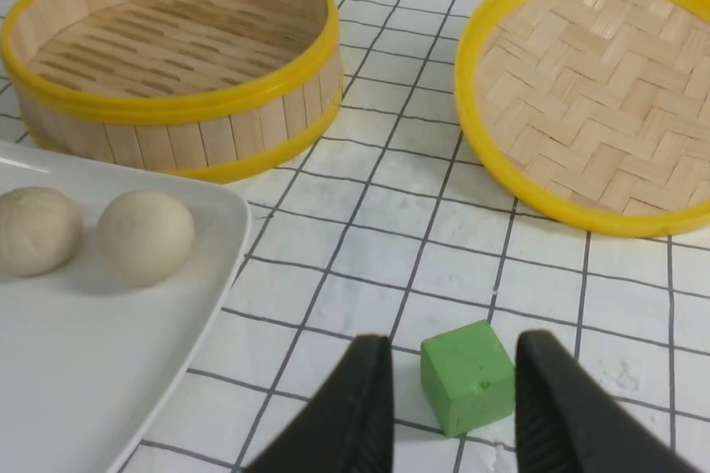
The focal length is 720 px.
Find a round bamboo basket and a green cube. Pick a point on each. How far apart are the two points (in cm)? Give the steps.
Round bamboo basket: pixel (172, 49), depth: about 52.2 cm
Green cube: pixel (466, 370), depth: about 32.5 cm
Gap in the image plane: about 27.2 cm
Depth gap = 52.2 - 32.5 = 19.7 cm
Straight-line distance = sqrt(gap in the image plane^2 + depth gap^2) = sqrt(27.2^2 + 19.7^2) = 33.6 cm
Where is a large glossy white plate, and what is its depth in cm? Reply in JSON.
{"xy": [45, 358], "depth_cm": 36.0}
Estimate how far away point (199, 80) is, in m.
0.495
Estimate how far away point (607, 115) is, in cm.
48.4
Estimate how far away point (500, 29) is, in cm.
49.0
